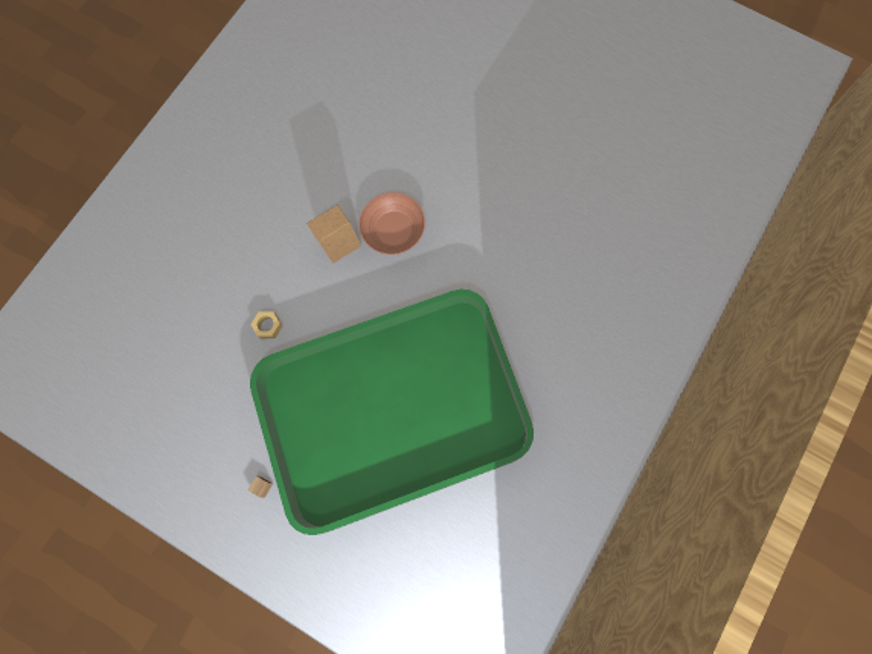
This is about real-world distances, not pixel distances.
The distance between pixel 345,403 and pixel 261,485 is 0.137 meters.
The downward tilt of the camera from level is 77 deg.
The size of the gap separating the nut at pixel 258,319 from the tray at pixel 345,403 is 0.030 meters.
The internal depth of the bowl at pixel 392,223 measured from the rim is 0.020 meters.
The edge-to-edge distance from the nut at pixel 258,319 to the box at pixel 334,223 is 0.099 meters.
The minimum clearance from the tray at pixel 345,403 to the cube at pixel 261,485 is 0.015 meters.
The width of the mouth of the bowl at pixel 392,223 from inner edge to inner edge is 0.085 meters.
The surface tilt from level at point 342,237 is 89 deg.
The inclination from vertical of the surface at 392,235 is 90 deg.
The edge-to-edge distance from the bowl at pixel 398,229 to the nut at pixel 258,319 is 0.147 meters.
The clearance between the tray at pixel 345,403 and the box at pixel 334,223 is 0.102 meters.
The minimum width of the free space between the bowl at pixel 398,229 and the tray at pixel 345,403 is 0.076 meters.
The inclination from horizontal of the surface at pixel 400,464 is 0 deg.
